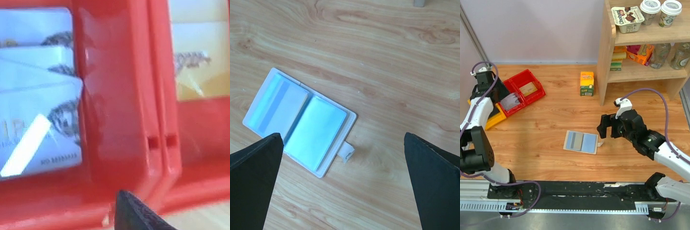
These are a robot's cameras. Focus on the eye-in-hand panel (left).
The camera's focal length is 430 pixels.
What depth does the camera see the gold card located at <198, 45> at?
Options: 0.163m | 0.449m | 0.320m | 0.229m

0.320m

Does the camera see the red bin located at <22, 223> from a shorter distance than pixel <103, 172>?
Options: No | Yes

Yes

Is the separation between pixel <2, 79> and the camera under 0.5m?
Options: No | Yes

Yes

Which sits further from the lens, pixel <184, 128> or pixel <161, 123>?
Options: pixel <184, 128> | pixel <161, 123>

pixel <184, 128>

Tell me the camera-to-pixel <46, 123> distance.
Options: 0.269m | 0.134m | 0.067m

0.269m

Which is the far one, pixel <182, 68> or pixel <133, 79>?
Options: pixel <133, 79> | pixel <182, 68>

pixel <182, 68>

